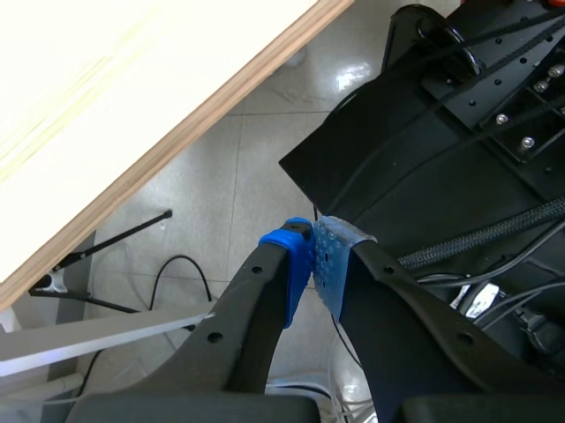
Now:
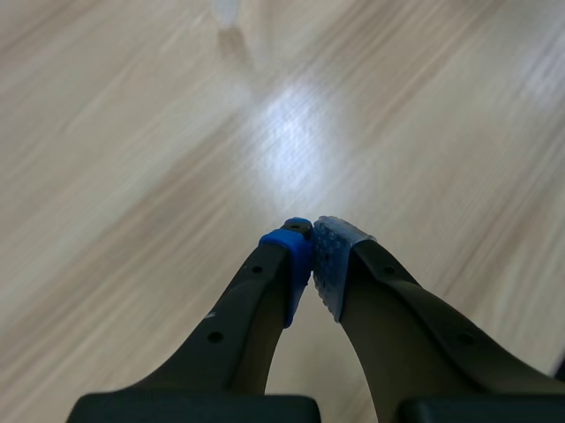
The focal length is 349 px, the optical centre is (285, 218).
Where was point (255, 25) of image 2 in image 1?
out of view
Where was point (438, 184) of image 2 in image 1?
out of view
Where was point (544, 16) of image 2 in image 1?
out of view
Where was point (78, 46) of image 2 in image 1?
out of view
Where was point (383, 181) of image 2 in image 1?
out of view
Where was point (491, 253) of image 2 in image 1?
out of view
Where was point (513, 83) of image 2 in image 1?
out of view
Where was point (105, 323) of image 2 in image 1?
out of view
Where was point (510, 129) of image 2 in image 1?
out of view
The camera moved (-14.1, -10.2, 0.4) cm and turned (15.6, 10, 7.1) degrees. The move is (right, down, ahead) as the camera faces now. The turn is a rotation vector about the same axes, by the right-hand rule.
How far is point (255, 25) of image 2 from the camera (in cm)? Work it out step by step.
Same point in image 1: out of view, so can't triangulate
Estimated depth ≈ 23.9 cm
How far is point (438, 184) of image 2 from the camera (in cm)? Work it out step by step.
Same point in image 1: out of view, so can't triangulate
Estimated depth ≈ 18.2 cm
